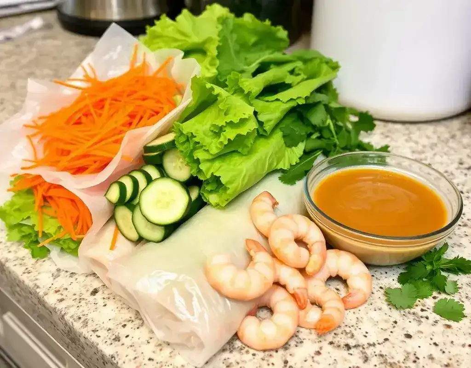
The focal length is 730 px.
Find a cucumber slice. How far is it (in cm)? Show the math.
Location: (164, 201)
Endpoints: (140, 208), (189, 194)
Size in the image = sqrt((189 - 140)^2 + (208 - 194)^2) = 51 px
Real size ≈ 4.2 cm
Depth = focal length * real size / size in the image = 730 * 4.2 / 51 = 60.1 cm
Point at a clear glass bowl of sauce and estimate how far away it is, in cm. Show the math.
Location: (381, 205)
Endpoints: (304, 192), (458, 219)
Size in the image = sqrt((458 - 304)^2 + (219 - 192)^2) = 156 px
Real size ≈ 13.7 cm
Depth = focal length * real size / size in the image = 730 * 13.7 / 156 = 64.1 cm
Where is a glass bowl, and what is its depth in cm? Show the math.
Location: (375, 242)
Endpoints: (304, 198), (458, 219)
Size in the image = sqrt((458 - 304)^2 + (219 - 198)^2) = 155 px
Real size ≈ 13.2 cm
Depth = focal length * real size / size in the image = 730 * 13.2 / 155 = 62.2 cm
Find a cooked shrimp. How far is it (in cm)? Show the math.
Location: (241, 277)
Endpoints: (207, 278), (274, 269)
Size in the image = sqrt((274 - 207)^2 + (278 - 269)^2) = 68 px
Real size ≈ 5.2 cm
Depth = focal length * real size / size in the image = 730 * 5.2 / 68 = 55.8 cm
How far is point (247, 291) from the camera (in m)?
0.550
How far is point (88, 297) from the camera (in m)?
0.603
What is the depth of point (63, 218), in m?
0.630
